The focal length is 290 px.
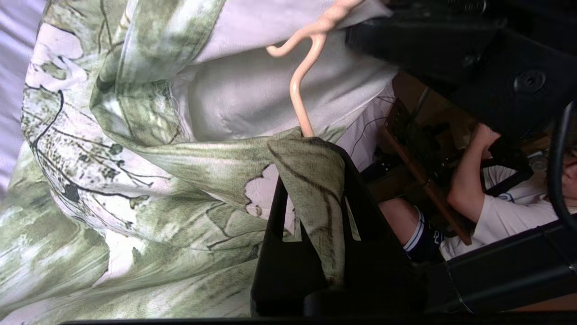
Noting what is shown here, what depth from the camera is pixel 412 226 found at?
3.669 feet

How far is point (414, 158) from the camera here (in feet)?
3.066

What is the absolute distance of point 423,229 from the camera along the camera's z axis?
3.665 ft

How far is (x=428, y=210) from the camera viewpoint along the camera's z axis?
113.3cm

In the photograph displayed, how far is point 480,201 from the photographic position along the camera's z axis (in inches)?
35.92

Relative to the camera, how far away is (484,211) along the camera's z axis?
91.1cm

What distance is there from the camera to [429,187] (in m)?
0.897

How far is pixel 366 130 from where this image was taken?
1.102 metres

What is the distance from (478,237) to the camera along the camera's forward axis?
93.9cm

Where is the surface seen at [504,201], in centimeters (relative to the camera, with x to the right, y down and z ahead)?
(70.1, 11.5, 92.2)
